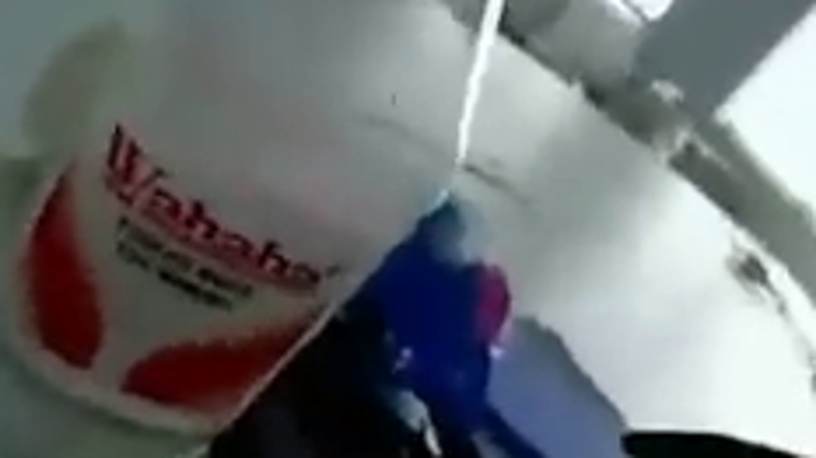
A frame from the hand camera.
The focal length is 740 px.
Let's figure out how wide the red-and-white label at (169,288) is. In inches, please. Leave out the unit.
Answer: 1.8
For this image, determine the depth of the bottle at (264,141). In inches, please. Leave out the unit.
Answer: 3.8
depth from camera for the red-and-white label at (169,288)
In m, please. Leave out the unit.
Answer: 0.106
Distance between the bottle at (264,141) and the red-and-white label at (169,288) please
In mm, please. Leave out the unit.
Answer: 27
